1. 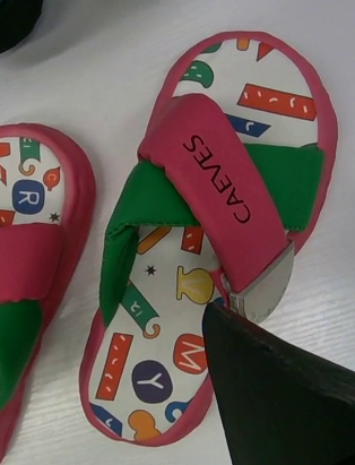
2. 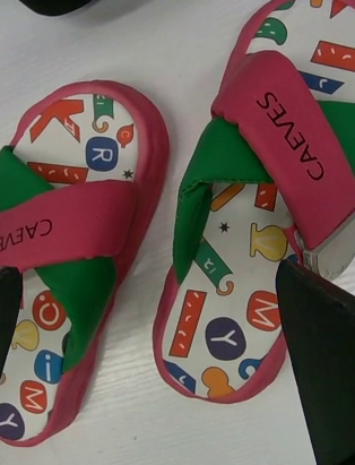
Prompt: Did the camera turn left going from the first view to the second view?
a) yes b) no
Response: a

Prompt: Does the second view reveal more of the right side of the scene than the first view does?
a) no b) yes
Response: a

